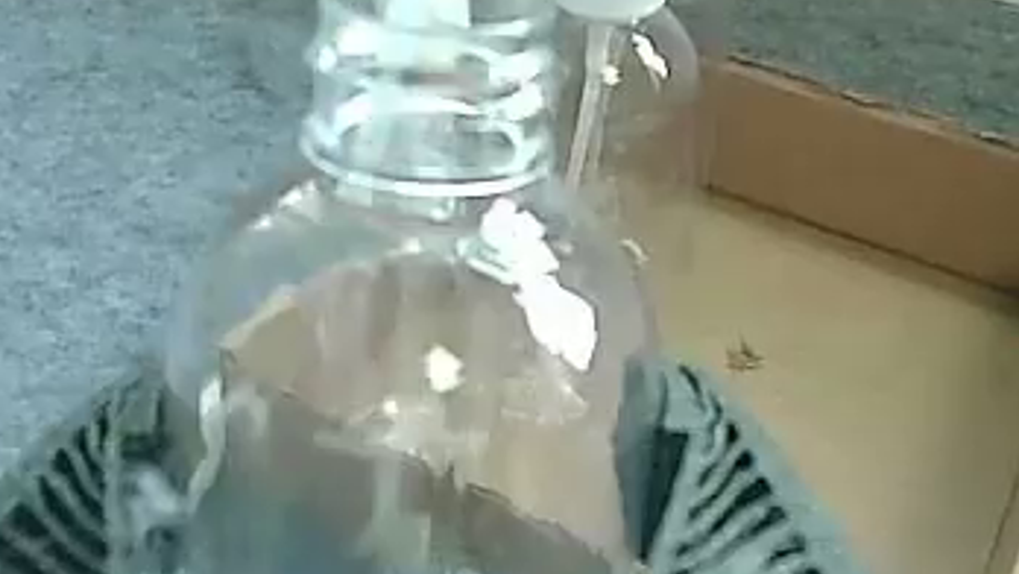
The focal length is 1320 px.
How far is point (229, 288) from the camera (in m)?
0.108
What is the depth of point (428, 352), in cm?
10.3
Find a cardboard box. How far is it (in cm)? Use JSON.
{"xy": [903, 282], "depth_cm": 33.5}
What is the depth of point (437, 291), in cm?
10.3
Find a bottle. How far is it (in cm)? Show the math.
Location: (408, 423)
Edges: (167, 407), (650, 419)
Size in the image = sqrt((650 - 167)^2 + (419 - 407)^2) = 483 px
Physical size ≈ 4.0 cm
Distance = focal length * physical size / size in the image = 1320 * 4.0 / 483 = 10.9 cm
